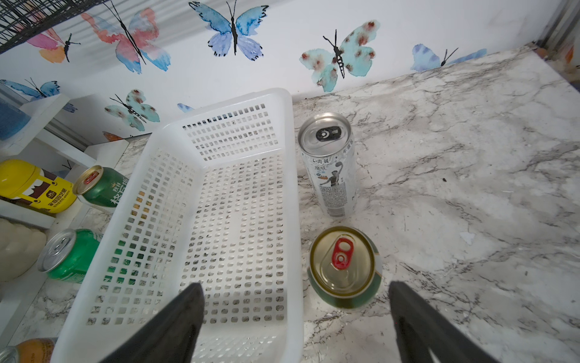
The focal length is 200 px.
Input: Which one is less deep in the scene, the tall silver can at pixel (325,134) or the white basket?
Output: the tall silver can
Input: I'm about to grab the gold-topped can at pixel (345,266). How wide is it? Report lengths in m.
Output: 0.058 meters
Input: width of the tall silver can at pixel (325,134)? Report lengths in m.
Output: 0.050 meters
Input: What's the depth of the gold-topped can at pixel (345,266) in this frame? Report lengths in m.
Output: 0.165 meters
